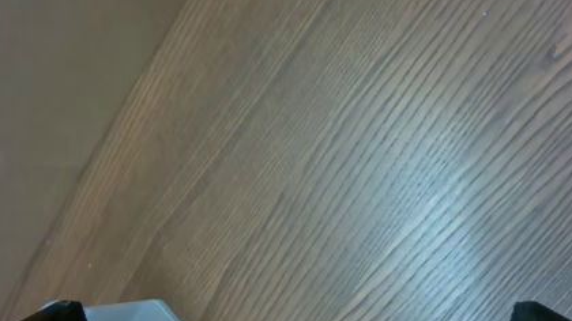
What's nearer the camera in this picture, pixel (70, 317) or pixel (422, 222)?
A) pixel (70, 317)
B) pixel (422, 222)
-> A) pixel (70, 317)
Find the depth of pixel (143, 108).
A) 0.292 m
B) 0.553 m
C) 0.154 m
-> B) 0.553 m
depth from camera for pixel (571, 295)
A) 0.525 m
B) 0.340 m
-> B) 0.340 m
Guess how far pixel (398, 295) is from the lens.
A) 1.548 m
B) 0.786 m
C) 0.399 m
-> C) 0.399 m
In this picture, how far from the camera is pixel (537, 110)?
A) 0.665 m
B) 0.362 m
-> B) 0.362 m
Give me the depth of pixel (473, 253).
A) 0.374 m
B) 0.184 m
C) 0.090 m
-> A) 0.374 m
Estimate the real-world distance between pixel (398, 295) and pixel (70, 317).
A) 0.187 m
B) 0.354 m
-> B) 0.354 m
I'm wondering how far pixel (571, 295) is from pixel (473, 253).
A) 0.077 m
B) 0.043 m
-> A) 0.077 m
